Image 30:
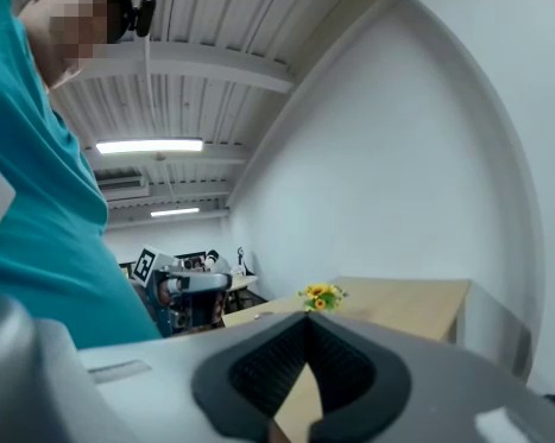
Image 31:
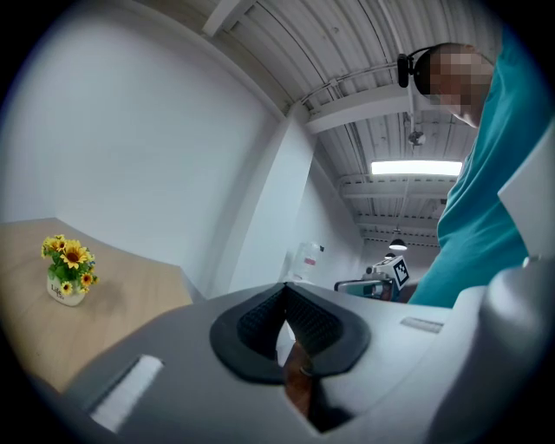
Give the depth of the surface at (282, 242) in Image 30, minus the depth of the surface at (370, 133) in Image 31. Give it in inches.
34.8 inches.

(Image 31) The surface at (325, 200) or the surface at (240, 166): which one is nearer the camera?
The surface at (240, 166).

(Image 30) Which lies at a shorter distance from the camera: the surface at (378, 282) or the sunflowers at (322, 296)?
The sunflowers at (322, 296).

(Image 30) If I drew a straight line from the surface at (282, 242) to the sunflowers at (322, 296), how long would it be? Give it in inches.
67.7 inches.

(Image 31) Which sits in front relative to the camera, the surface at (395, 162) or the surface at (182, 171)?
The surface at (182, 171).

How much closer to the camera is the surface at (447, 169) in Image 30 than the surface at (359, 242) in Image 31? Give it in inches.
147.7 inches.

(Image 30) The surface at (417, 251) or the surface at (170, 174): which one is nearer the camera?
The surface at (417, 251).

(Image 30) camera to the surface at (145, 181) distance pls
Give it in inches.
131.1 inches.

